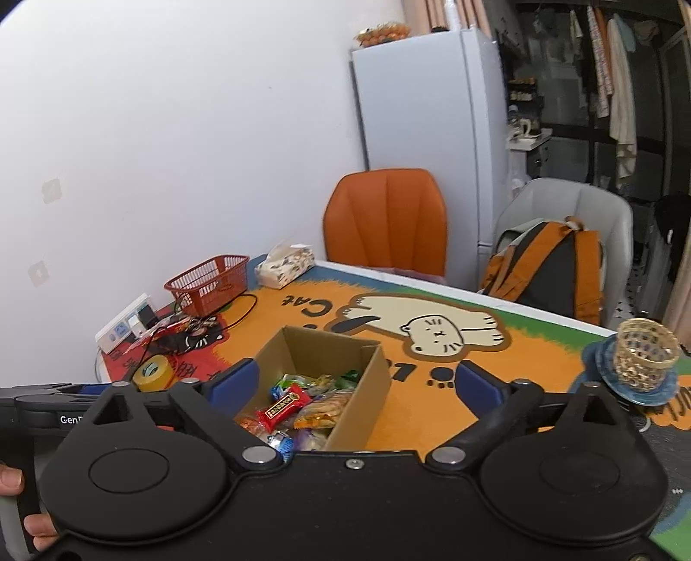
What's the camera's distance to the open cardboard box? 36.6 cm
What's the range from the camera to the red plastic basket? 66.5 cm
